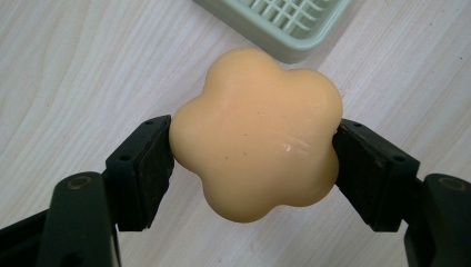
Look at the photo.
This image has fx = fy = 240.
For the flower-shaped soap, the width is 2.1 inches.
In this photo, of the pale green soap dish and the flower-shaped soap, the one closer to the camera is the flower-shaped soap.
